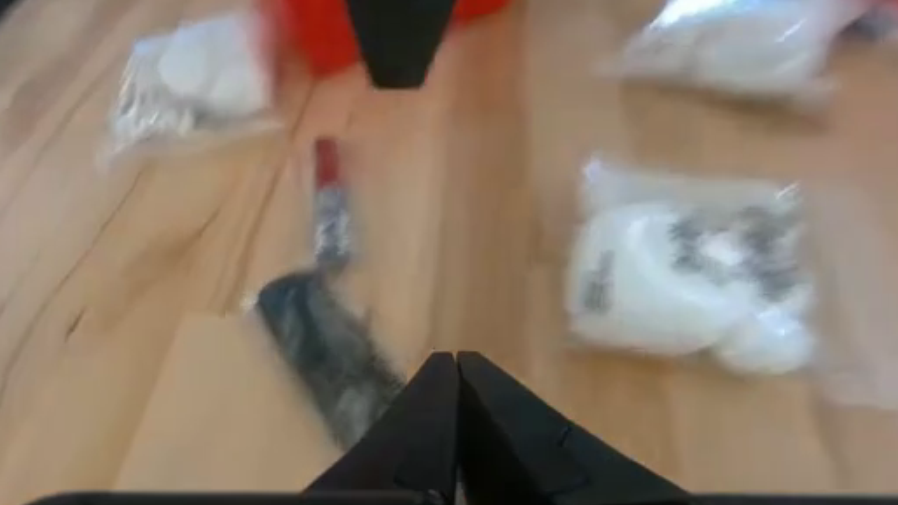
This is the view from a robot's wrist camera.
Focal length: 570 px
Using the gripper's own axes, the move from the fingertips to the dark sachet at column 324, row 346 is 1.6 inches left, 1.5 inches down and 3.4 inches forward.
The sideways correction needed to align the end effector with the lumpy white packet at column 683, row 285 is 3.1 inches right.
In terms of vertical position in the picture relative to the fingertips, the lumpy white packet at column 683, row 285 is further up.
